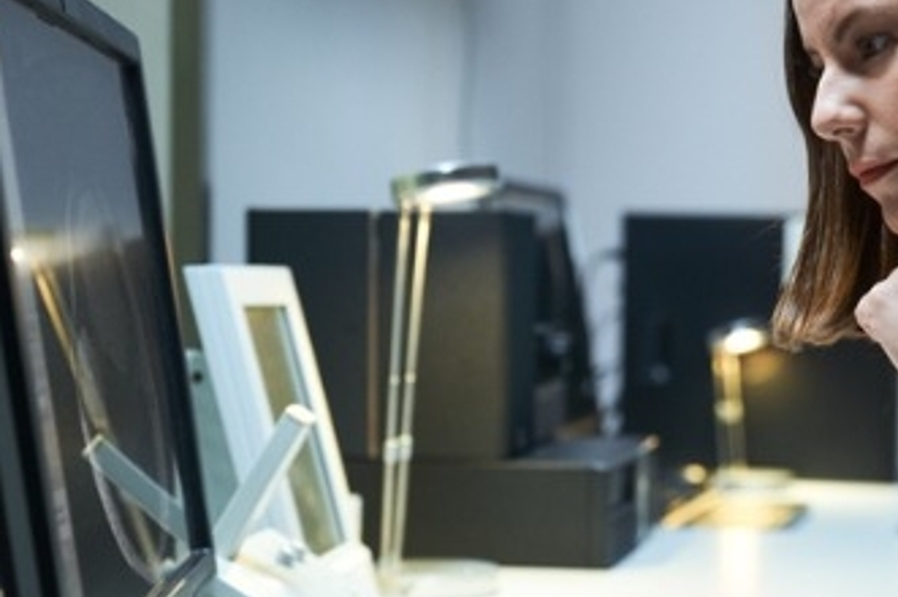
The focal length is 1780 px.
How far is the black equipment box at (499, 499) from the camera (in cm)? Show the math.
Opposite edges: (351, 489), (653, 489)
Physical span ≈ 33.8 cm
Apparent span = 653 − 351 = 302 px
Distance from the camera = focal length × physical span ÷ apparent span = 1780 × 33.8 ÷ 302 = 199.2 cm
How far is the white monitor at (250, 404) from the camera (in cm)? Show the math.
Opposite edges: (234, 264), (313, 554)
Physical span ≈ 26.5 cm
Apparent span = √((313 − 234)² + (554 − 264)²) = 301 px
Distance from the camera = focal length × physical span ÷ apparent span = 1780 × 26.5 ÷ 301 = 156.7 cm
